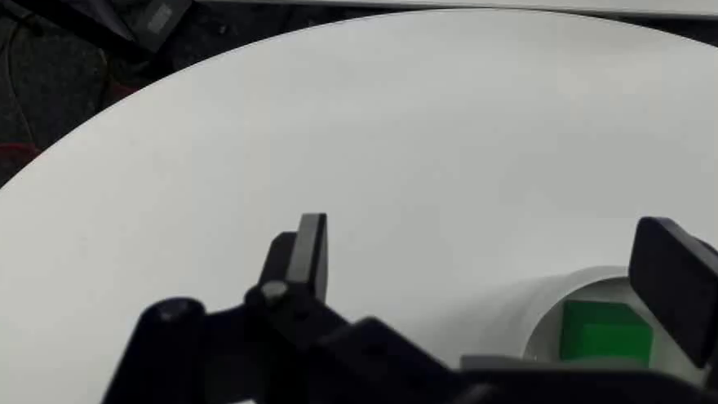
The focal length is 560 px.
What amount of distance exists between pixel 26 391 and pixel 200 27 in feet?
2.99

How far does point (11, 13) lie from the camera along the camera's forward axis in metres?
1.29

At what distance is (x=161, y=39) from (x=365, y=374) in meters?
1.27

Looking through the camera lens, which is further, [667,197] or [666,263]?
[667,197]

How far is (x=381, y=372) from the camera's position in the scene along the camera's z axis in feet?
0.29

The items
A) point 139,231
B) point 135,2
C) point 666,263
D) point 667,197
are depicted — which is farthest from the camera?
point 135,2

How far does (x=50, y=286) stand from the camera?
0.49 m

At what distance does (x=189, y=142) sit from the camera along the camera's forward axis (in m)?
0.46

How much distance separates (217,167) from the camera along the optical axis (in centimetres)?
46.4

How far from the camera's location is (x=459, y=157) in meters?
0.45

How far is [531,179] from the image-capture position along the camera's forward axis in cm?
44.9

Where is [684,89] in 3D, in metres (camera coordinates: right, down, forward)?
(0.255, -0.088, 0.430)

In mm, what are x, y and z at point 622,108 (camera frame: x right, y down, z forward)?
(208, -74, 435)

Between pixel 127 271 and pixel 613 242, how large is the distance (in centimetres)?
40.7

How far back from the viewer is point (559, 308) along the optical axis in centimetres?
45.9

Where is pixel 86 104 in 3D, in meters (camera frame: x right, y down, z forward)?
(-0.652, -0.233, 1.334)

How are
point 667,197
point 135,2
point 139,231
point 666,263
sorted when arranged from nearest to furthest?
point 666,263, point 667,197, point 139,231, point 135,2

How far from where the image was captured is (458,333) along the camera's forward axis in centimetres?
47.5

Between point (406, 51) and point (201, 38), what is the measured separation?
0.92 meters

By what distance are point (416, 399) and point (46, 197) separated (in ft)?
1.59

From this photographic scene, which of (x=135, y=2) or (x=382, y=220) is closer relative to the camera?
(x=382, y=220)

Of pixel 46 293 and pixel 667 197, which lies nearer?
pixel 667 197

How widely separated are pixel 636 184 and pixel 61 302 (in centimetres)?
49.4
